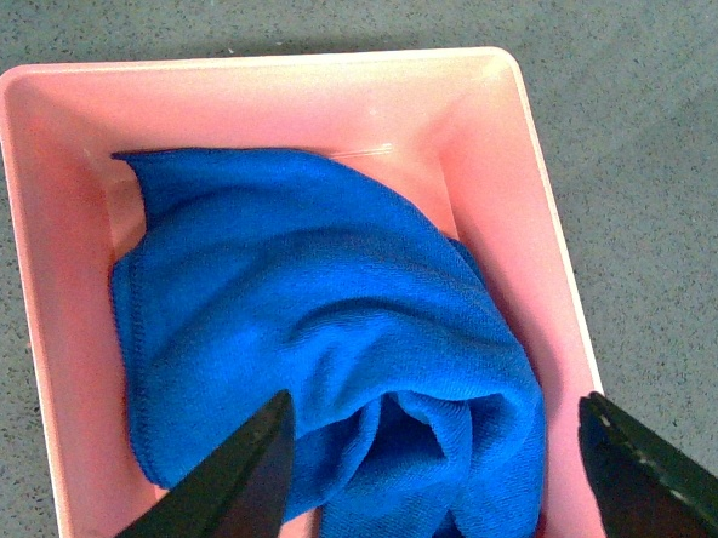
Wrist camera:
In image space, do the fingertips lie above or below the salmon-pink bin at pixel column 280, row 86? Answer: The fingertips appear below the salmon-pink bin at pixel column 280, row 86 in the photo.
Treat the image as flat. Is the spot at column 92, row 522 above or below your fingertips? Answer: The spot at column 92, row 522 appears below the fingertips in the image.
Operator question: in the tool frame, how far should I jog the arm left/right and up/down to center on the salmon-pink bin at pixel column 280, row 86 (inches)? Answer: It's 2.5 in to the left and 1.6 in up in the gripper's frame.
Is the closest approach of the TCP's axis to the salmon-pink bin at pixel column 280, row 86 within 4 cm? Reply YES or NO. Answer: NO
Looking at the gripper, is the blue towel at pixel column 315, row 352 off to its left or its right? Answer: Left, as far as I can tell.
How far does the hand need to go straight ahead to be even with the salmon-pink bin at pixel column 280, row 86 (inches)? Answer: That'd be 7.4 in.
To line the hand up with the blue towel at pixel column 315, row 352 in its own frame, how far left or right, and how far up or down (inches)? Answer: To line the gripper up with the blue towel at pixel column 315, row 352 in its own frame, it should move 1.8 in to the left and 3.0 in down.
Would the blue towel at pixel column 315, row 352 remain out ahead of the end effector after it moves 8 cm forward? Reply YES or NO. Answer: YES
